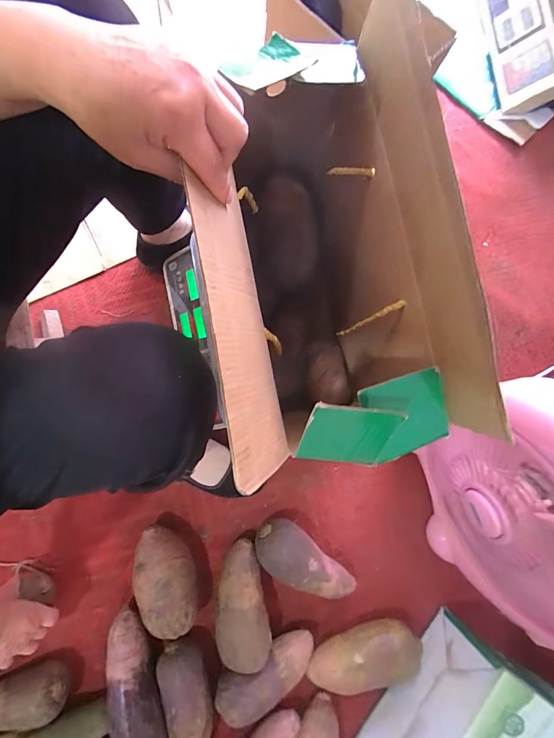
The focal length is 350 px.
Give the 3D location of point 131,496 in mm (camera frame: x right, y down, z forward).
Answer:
(-268, 224, 612)

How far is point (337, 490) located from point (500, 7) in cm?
107.9

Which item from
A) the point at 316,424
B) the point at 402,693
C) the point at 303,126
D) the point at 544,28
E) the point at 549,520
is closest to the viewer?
the point at 316,424

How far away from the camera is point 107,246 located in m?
0.613

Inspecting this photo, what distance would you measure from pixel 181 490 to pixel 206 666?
277 mm

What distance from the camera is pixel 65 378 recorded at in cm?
23.3

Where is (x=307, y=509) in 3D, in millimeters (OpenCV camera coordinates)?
(42, 242, 655)

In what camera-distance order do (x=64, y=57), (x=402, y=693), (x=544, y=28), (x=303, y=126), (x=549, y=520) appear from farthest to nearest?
(x=544, y=28) → (x=402, y=693) → (x=549, y=520) → (x=303, y=126) → (x=64, y=57)

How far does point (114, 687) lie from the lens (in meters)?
0.535

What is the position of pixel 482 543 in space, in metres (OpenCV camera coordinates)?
(0.285, 0.245, 0.576)

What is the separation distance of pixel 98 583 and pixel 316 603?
14.91 inches

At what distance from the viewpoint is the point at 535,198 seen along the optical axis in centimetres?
77.6

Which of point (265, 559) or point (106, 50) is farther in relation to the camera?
point (265, 559)

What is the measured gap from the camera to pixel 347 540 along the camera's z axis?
0.663 meters

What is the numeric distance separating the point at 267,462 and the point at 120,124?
0.232 meters

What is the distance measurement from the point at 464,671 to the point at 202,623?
39.4 centimetres

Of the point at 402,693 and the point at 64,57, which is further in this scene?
the point at 402,693

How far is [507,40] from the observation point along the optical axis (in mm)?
766

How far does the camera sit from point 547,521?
481 mm

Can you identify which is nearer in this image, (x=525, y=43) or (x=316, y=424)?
(x=316, y=424)

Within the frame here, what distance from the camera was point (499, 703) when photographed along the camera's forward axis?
1.772 feet

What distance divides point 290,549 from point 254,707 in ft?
0.741

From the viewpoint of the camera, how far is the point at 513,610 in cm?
55.1
